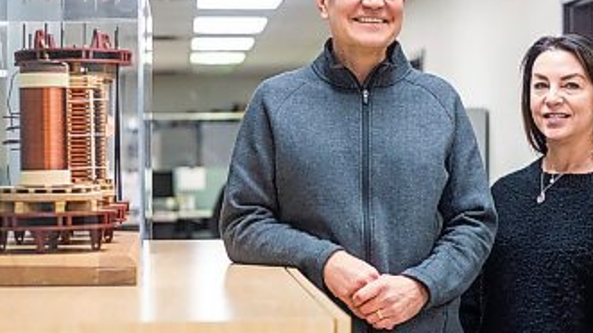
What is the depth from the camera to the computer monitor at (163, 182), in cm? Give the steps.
Edge pixels: (163, 170), (163, 198)
Physical size across the line of sight ≈ 24.6 cm
Apparent size = 198 − 170 = 28 px
Focal length ≈ 1310 px
Depth = focal length × physical size / apparent size = 1310 × 24.6 / 28 = 1150.9 cm
